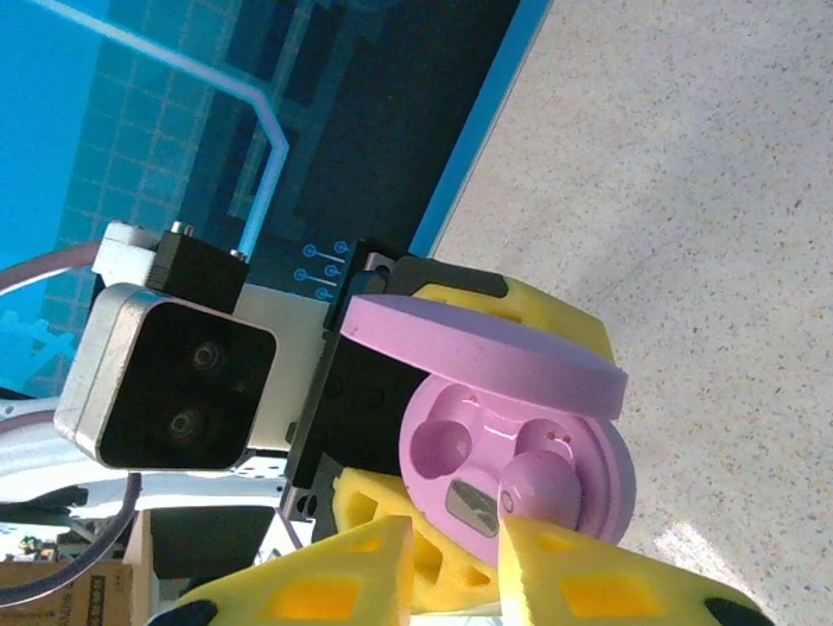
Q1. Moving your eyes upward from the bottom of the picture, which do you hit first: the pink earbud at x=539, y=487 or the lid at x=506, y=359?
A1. The pink earbud

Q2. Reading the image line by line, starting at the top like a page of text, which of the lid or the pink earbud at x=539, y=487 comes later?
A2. The pink earbud

